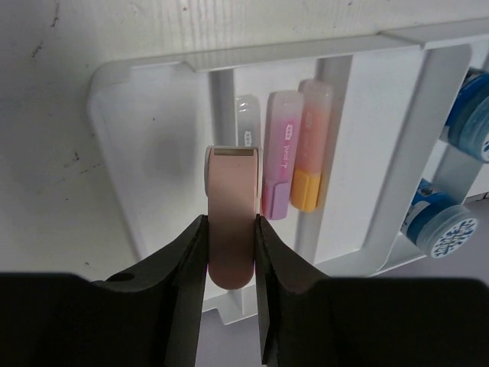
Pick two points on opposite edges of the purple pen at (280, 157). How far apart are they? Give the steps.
Physical size ≈ 11.2 cm
Edge pixels: (274, 220), (287, 91)
Apparent size = √((287 − 274)² + (220 − 91)²) = 130 px
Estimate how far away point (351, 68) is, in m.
0.194
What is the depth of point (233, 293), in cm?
34.1
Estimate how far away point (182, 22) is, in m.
0.176
